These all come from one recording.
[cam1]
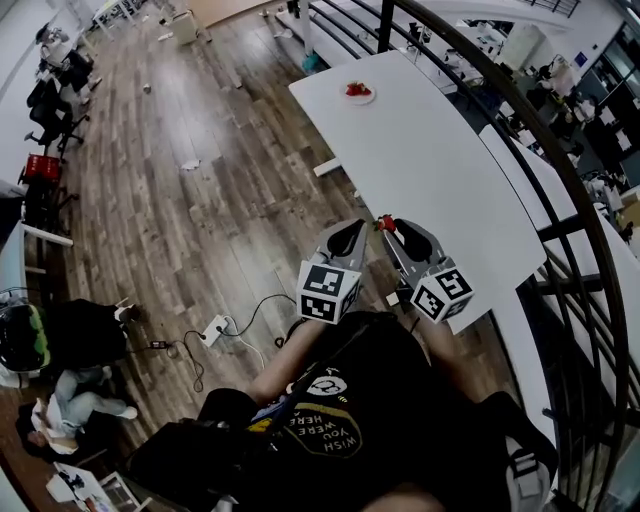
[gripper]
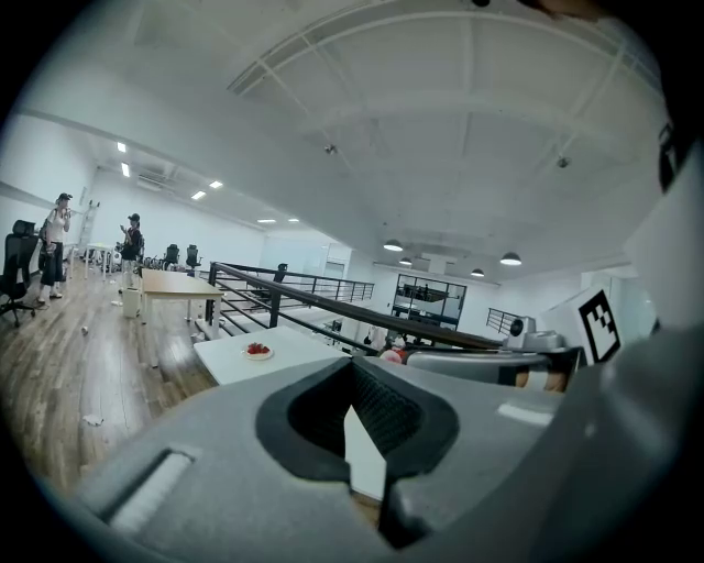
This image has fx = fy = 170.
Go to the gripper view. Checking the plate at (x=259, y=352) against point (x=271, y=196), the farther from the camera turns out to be point (x=271, y=196).
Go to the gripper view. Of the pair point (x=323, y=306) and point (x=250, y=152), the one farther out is point (x=250, y=152).
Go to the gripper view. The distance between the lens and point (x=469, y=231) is 5.14 meters.
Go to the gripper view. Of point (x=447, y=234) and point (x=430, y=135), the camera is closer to point (x=430, y=135).
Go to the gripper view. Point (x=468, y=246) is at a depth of 6.12 meters.
